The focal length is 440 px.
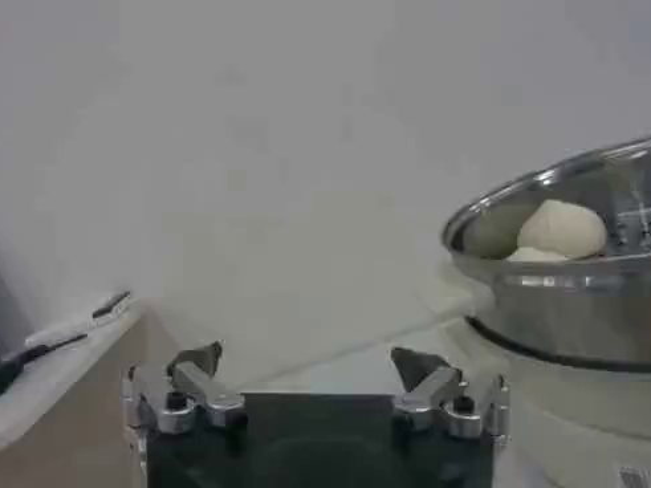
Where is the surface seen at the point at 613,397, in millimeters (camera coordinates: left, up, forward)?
(-181, -97, 292)

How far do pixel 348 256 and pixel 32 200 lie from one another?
54.1 cm

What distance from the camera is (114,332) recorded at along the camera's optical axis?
0.615 metres

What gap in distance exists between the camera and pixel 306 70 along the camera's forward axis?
640 mm

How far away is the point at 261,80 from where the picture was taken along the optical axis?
0.645 m

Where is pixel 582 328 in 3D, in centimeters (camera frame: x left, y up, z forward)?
(-15.4, -5.1, 27.7)

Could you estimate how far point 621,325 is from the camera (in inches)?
10.32

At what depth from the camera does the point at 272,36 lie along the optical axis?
0.628 m

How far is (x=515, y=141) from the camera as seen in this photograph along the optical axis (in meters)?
0.654

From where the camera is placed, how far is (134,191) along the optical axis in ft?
2.273

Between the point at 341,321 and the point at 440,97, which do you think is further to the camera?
the point at 341,321

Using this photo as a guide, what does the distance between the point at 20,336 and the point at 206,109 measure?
1.784ft

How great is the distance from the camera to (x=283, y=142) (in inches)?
26.32

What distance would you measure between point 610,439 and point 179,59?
667mm

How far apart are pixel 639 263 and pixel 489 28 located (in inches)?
19.06

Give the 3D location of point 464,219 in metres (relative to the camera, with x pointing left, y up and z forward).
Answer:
(-0.141, 0.025, 0.460)

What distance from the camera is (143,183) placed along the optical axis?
0.689 m

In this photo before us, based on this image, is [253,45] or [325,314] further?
[325,314]

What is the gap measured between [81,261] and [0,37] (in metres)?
0.373

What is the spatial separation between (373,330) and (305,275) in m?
0.148
